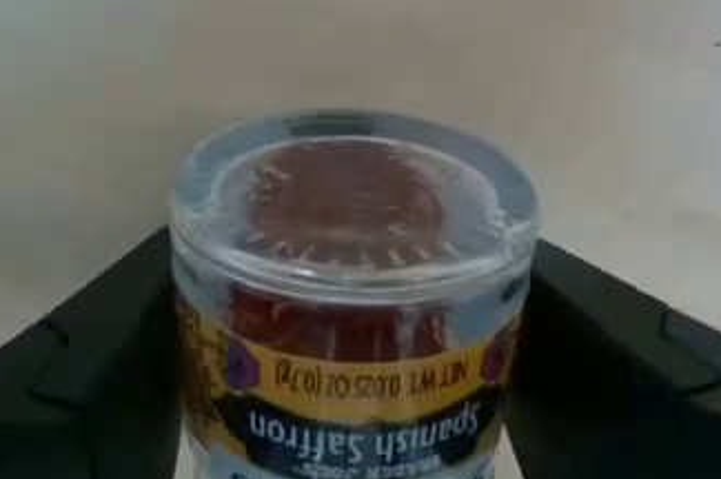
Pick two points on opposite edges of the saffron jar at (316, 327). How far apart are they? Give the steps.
Actual size ≈ 3.6 cm
Endpoints: (180, 327), (518, 327)
Apparent size = 518 − 180 = 338 px
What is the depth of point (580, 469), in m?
0.080
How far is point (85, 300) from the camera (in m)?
0.078
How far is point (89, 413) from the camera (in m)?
0.061
